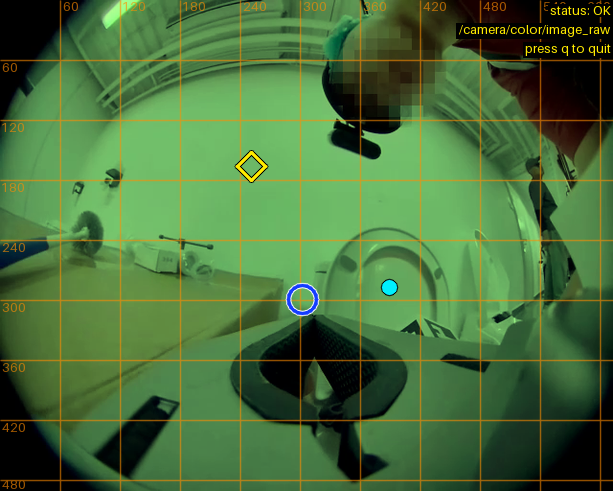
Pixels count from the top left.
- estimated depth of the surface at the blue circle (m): 0.484
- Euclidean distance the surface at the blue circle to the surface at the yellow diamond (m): 0.593
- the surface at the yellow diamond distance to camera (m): 0.571
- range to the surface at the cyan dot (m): 0.298
